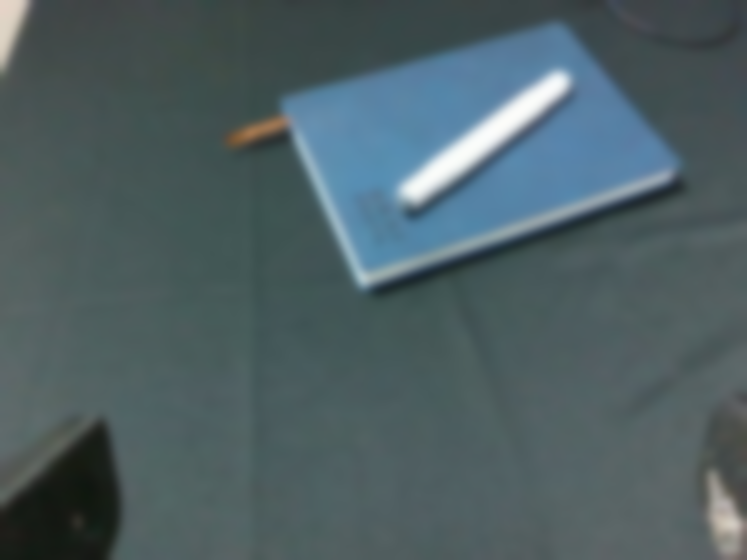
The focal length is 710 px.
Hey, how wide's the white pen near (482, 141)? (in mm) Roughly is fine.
19 millimetres

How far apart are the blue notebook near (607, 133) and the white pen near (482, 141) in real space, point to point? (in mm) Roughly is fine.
82 millimetres

